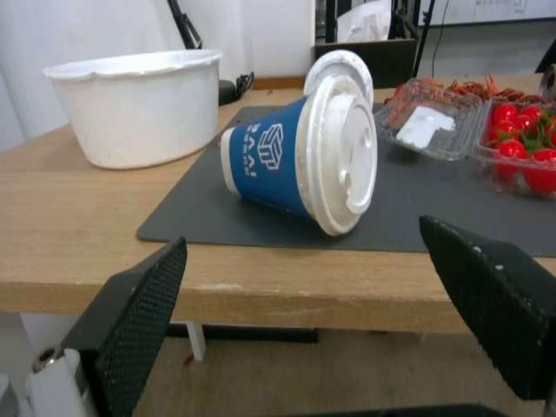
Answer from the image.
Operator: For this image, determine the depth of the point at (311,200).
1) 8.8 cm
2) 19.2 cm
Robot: 2)
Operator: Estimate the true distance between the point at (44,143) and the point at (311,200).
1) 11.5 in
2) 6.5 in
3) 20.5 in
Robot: 3)
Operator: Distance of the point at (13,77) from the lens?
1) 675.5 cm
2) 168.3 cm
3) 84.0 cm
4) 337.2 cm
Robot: 3)
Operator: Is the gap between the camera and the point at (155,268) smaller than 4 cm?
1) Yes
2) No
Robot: 2)
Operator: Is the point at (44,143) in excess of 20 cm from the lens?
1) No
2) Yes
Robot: 2)
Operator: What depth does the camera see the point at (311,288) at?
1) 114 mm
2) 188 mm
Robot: 2)
